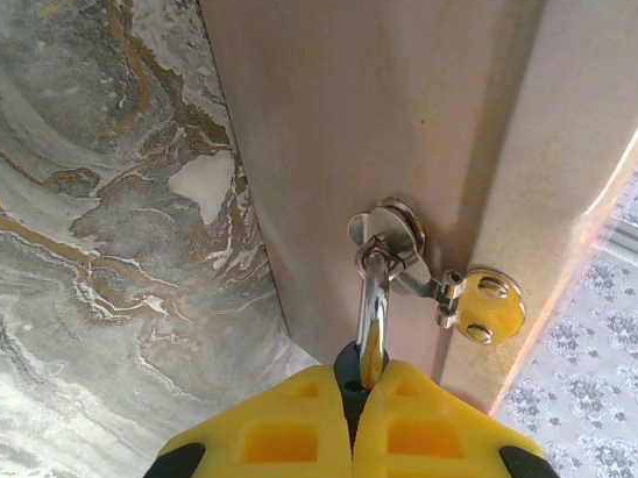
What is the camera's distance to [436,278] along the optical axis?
0.088 m

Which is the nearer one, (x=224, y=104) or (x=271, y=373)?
(x=224, y=104)

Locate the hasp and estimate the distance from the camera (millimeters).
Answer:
(390, 230), 85 millimeters

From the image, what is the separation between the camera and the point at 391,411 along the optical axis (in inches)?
2.85

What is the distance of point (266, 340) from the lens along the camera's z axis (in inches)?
7.39

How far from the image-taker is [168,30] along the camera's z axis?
9.3 cm

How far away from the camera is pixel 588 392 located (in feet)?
2.080

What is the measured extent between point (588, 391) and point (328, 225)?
0.687 metres

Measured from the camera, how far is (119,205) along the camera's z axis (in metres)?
0.105

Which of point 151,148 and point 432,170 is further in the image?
point 151,148

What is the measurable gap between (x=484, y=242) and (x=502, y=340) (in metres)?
0.024

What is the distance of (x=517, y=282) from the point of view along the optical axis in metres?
0.073

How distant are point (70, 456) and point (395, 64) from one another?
139 millimetres

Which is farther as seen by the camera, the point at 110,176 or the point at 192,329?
the point at 192,329

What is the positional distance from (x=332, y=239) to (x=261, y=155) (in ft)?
0.088

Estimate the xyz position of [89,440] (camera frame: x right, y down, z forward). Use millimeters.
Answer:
(-67, 59, 137)

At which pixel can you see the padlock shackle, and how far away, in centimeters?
(373,295), 8.6 centimeters

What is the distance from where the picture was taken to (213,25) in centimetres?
9.3

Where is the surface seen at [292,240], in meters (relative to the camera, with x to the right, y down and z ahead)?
(-0.007, 0.000, 0.133)
